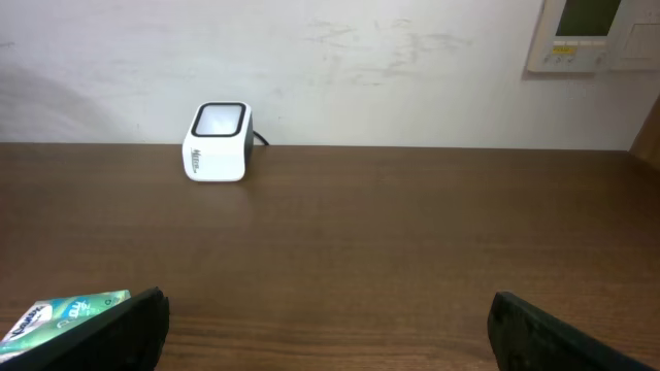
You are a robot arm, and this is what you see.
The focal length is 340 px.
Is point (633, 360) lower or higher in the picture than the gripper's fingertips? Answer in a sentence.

Point (633, 360) is lower in the picture.

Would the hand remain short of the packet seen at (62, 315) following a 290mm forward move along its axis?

No

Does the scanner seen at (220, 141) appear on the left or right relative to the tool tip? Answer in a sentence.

Horizontally, the scanner seen at (220, 141) is offset from the gripper to the left.

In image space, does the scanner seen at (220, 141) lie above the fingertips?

Yes.

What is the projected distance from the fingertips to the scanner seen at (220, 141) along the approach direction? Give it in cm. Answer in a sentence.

Ignoring sideways offset, the scanner seen at (220, 141) is ahead of the fingertips along the approach axis by 38.9cm.

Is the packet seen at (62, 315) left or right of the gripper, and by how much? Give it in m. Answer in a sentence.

I need to move sideways to line up with the packet seen at (62, 315), and the move is 0.205m left.

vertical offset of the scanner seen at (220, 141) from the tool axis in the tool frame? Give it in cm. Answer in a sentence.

The up/down move of the end effector in its own frame that lines it up with the scanner seen at (220, 141) is 7.2cm down.

